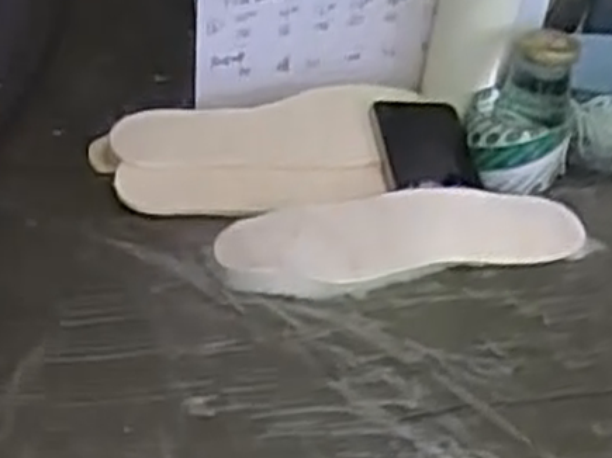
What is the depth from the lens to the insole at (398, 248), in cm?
79.3
